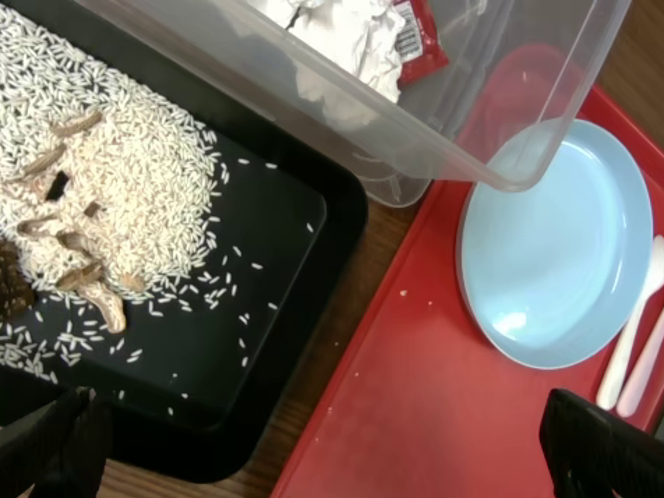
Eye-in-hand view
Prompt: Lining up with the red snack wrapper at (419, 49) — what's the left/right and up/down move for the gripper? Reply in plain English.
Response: Before approaching the red snack wrapper at (419, 49), the arm must first move 0.058 m right and 0.062 m up.

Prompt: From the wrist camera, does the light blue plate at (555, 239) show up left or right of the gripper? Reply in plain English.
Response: With respect to the fingers, the light blue plate at (555, 239) is located on the right.

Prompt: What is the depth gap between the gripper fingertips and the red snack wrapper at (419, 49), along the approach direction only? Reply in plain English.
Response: Counting only the direction the gripper points, the red snack wrapper at (419, 49) is ahead of the jaw tips by 0.241 m.

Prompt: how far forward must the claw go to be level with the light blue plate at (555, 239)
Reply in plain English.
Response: Projected onto the approach axis, the distance from the fingertips to the light blue plate at (555, 239) comes to 0.251 m.

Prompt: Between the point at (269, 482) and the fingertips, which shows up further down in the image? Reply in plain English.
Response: In the image, the point at (269, 482) appears further down.

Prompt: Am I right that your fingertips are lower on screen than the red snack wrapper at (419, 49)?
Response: Yes.

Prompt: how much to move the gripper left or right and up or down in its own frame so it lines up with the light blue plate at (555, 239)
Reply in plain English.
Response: In the end effector's frame, pointing the fingers straight at the light blue plate at (555, 239) calls for a shift of 0.179 m right and 0.073 m down.

